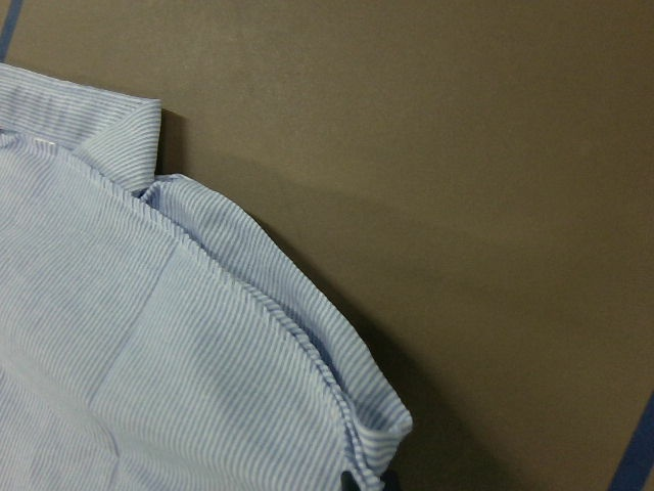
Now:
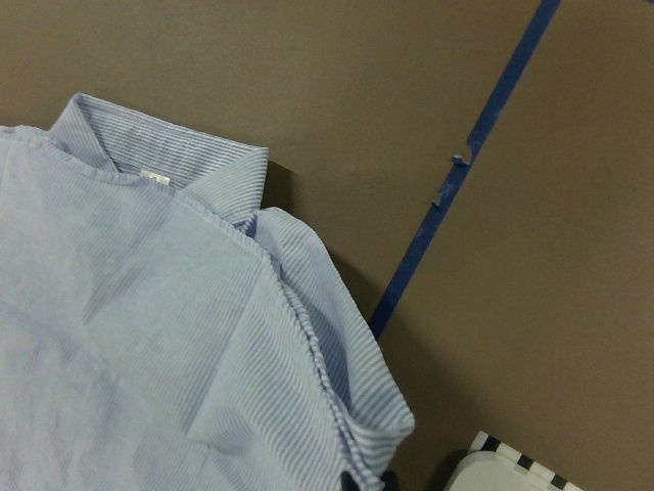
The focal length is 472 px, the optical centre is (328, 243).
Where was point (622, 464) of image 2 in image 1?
out of view
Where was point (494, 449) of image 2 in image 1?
out of view
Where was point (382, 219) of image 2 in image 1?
out of view
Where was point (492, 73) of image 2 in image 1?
out of view
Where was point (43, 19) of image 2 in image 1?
out of view
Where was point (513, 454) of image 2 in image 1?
out of view
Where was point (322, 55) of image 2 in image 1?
out of view
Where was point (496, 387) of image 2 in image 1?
out of view
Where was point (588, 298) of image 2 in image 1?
out of view
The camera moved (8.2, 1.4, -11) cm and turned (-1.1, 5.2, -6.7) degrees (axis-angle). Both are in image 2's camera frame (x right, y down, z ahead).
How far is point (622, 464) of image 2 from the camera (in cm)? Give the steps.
Same point in image 1: out of view, so can't triangulate
Depth ≈ 26.2 cm
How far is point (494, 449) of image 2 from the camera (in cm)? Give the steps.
Same point in image 1: out of view, so can't triangulate
Depth ≈ 27.7 cm
